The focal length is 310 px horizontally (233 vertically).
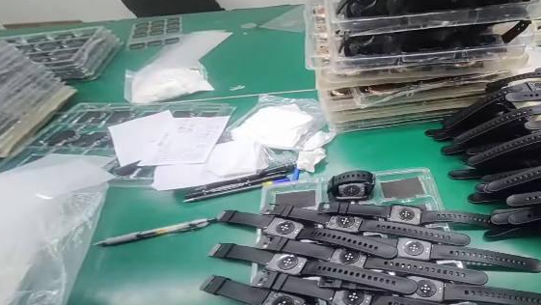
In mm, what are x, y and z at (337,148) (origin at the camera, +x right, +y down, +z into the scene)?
(101, -12, 497)

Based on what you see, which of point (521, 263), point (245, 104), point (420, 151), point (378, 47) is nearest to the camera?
point (521, 263)

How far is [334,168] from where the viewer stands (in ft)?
1.532

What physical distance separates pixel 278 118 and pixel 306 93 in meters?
0.125

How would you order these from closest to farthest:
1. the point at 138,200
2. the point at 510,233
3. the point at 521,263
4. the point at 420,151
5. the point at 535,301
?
the point at 535,301
the point at 521,263
the point at 510,233
the point at 420,151
the point at 138,200

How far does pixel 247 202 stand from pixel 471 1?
41.6 cm

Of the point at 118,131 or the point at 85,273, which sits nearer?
the point at 85,273

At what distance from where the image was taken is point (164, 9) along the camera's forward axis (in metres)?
2.047

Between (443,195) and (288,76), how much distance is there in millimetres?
496

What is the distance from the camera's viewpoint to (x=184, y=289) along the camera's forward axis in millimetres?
377

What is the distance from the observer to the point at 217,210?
0.458m

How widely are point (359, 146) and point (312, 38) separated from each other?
0.669 feet

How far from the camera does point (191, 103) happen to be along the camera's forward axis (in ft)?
2.252

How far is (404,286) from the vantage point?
0.261 meters

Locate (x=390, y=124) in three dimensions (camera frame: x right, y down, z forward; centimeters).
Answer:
(18.6, -6.6, 48.3)

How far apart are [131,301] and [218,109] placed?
15.99 inches

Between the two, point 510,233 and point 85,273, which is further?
point 85,273

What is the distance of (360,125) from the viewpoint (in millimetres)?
496

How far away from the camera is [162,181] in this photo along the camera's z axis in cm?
51.0

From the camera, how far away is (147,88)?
29.26 inches

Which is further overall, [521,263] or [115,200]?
[115,200]

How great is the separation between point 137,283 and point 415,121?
460 millimetres

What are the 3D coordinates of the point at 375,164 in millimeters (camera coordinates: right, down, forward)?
(148, 19, 440)
